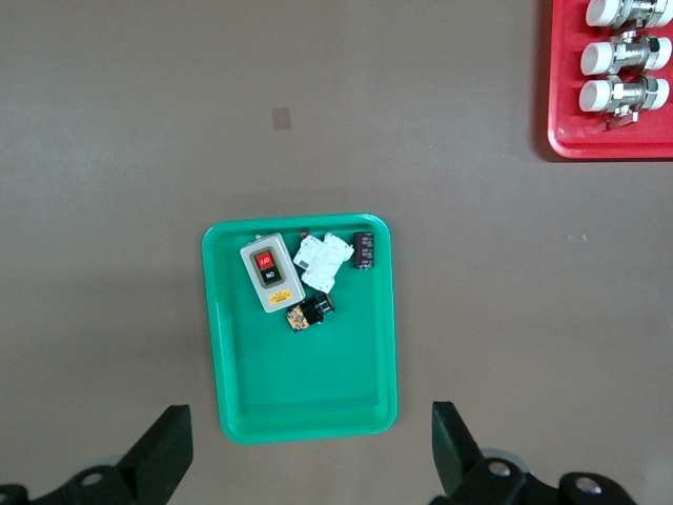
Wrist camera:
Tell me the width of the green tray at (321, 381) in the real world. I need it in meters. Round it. Somewhere near 0.26 m.
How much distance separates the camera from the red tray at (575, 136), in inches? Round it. It's roughly 23 in from the lens.
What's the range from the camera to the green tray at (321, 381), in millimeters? Approximately 623 mm.
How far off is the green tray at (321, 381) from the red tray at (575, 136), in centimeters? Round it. Looks like 52 cm.
